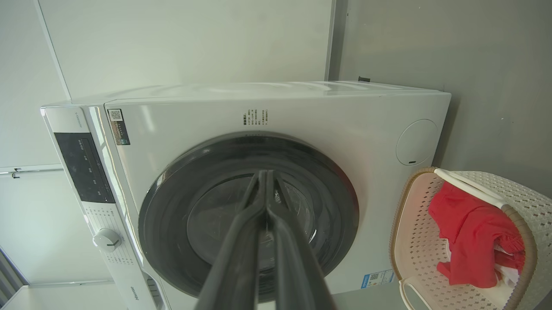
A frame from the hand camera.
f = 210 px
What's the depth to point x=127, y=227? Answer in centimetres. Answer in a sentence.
In this image, the depth of point x=127, y=227 is roughly 48.6 centimetres.
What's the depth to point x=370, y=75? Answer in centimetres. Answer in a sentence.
In this image, the depth of point x=370, y=75 is roughly 79.2 centimetres.
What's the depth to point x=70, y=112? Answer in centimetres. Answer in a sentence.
In this image, the depth of point x=70, y=112 is roughly 39.0 centimetres.
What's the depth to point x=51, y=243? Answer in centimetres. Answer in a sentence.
In this image, the depth of point x=51, y=243 is roughly 112.0 centimetres.
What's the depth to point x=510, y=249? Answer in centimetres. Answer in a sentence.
In this image, the depth of point x=510, y=249 is roughly 29.1 centimetres.
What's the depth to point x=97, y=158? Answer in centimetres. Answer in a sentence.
In this image, the depth of point x=97, y=158 is roughly 42.7 centimetres.
